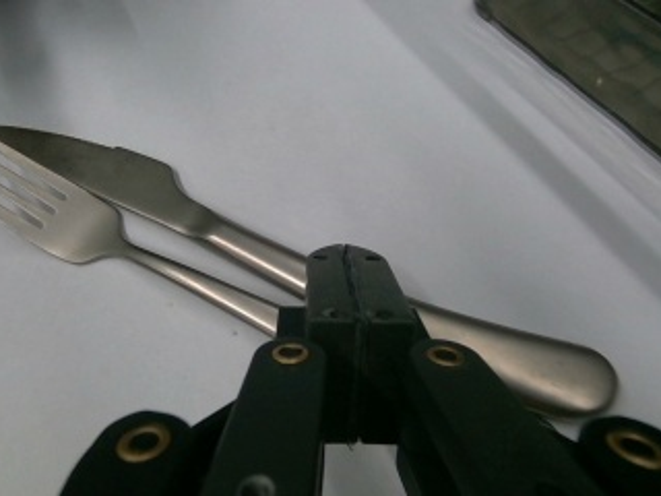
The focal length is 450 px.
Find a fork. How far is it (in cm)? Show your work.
Pixel: (50, 211)
Opposite edges: (84, 263), (115, 209)
Size in pixels = √((115 − 84)² + (263 − 209)²) = 62 px
Real size ≈ 2.0 cm
Distance from the camera = focal length × real size ÷ size in pixels = 450 × 2.0 ÷ 62 = 14.5 cm
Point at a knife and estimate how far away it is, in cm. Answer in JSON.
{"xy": [556, 373], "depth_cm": 10.1}
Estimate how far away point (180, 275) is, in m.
0.13
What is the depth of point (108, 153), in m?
0.16
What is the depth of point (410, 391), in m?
0.07
